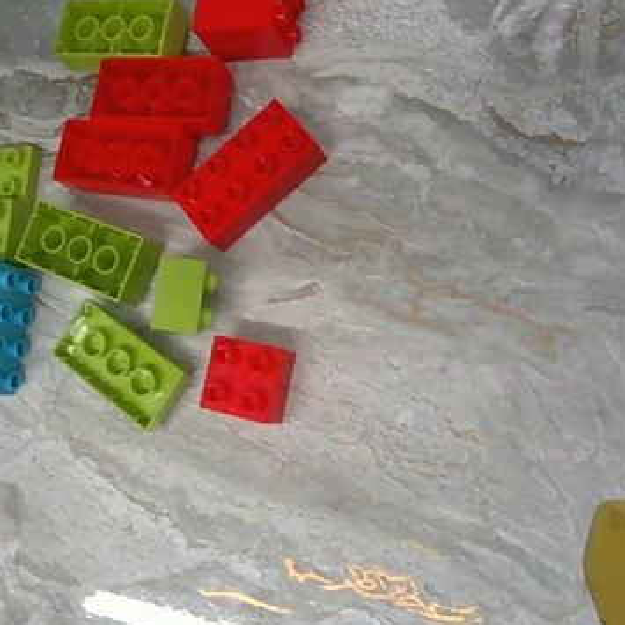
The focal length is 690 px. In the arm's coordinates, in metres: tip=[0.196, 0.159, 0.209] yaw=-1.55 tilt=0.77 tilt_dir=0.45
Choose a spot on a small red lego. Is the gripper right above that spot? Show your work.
Small red lego: at (249, 2)
Spot straight below the gripper: (432, 478)
Gap right in the image ≈ -0.058 m
Gap up in the image ≈ 0.204 m
Image right, in the arm's axes = (cos(yaw), sin(yaw)) = (cos(-1.55), sin(-1.55)) = (0.021, -1.000)
Image up, in the arm's axes = (-sin(yaw), cos(yaw)) = (1.000, 0.021)
Move = gap right · image right + gap up · image up = -0.058 · (0.021, -1.000) + 0.204 · (1.000, 0.021) = (0.203, 0.062) m
Target = tip + move = (0.196, 0.159) + (0.203, 0.062) = (0.399, 0.221) m
Length of the move = √(0.203² + 0.062²) = 0.212 m
Lined up (within 0.02 m)? 0.212 ≥ 0.02, so no
